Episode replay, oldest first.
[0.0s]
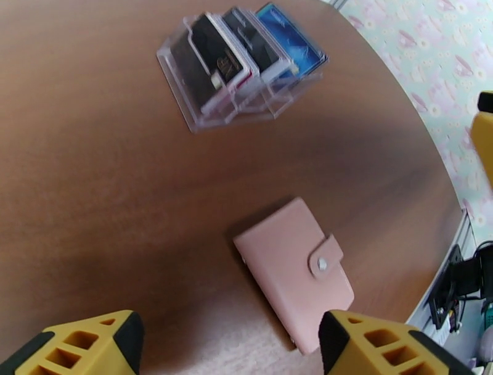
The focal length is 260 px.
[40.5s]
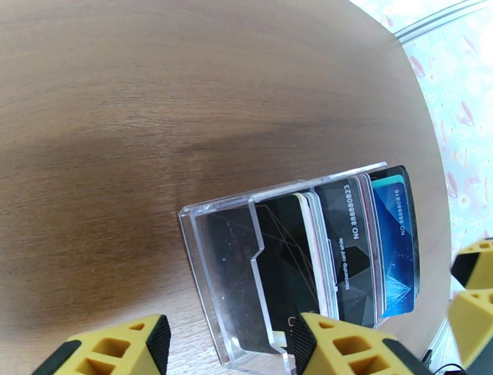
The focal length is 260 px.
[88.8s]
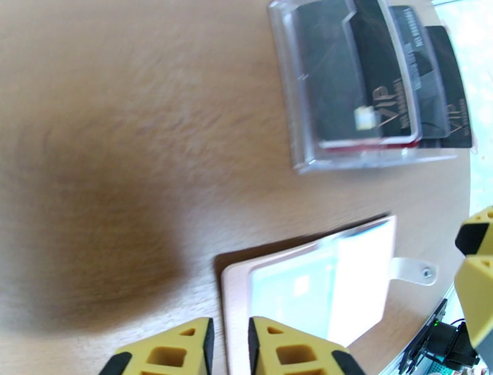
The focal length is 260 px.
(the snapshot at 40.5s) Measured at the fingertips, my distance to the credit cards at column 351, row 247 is 2.6 inches.
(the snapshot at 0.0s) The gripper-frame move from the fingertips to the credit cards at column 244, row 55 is 0.3 inches to the right, 3.8 inches up and 6.2 inches forward.
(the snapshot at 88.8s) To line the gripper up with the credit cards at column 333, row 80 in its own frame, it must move 3.2 inches up.
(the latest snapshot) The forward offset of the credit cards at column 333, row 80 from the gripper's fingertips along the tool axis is 2.8 inches.
